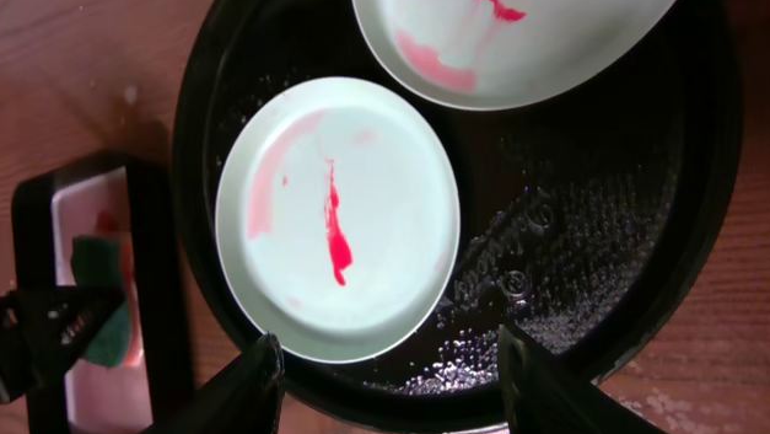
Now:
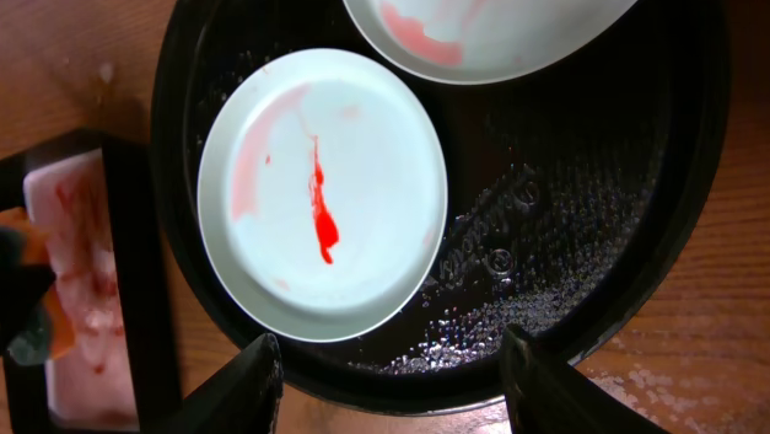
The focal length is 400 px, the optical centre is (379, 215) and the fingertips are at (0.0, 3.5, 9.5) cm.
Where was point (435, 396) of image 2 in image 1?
[451, 418]
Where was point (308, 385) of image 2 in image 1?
[323, 404]
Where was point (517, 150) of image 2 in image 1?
[531, 174]
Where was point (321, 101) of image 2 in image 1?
[336, 126]
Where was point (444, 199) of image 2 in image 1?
[456, 224]
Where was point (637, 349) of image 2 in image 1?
[655, 374]
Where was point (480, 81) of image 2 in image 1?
[494, 107]
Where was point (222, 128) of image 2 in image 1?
[241, 149]
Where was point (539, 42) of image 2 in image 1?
[554, 68]
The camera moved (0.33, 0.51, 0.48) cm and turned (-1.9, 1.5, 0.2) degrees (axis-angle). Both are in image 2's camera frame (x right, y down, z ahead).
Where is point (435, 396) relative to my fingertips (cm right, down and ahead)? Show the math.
Match in image 1: (451, 418)
Lens distortion: small
Without the rotation = (451, 418) rotated by (1.9, -1.5, -0.2) degrees = (440, 401)
Shift in x = 440 − 435 = 5 px, too small to triangulate
Depth ≈ 23.3 cm
Right of the camera = (x − centre x) × depth / focal length = (435 − 379) × 23.3 / 400 = 3.3 cm
Down from the camera = (y − centre y) × depth / focal length = (396 − 215) × 23.3 / 400 = 10.5 cm
Offset = (right, down, depth) − fingertips = (3.3, 10.5, 23.3) − (0.0, 3.5, 9.5) = (3.3, 7.0, 13.8) cm
If I closed now, would that point be between the fingertips? no
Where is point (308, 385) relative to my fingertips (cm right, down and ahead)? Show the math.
Match in image 1: (323, 404)
Lens distortion: small
Without the rotation = (323, 404) rotated by (1.9, -1.5, -0.2) degrees = (314, 389)
Shift in x = 314 − 308 = 6 px, too small to triangulate
Depth ≈ 26.0 cm
Right of the camera = (x − centre x) × depth / focal length = (308 − 379) × 26.0 / 400 = -4.6 cm
Down from the camera = (y − centre y) × depth / focal length = (385 − 215) × 26.0 / 400 = 11.1 cm
Offset = (right, down, depth) − fingertips = (-4.6, 11.1, 26.0) − (0.0, 3.5, 9.5) = (-4.6, 7.6, 16.5) cm
If I closed now, would that point be between the fingertips? no
